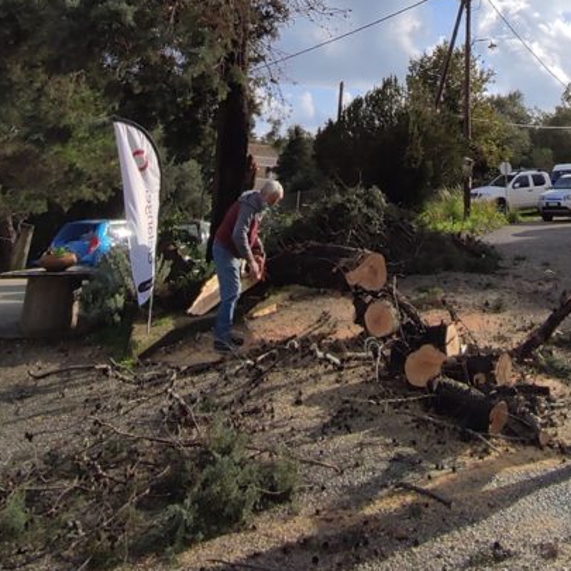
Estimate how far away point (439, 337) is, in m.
6.371
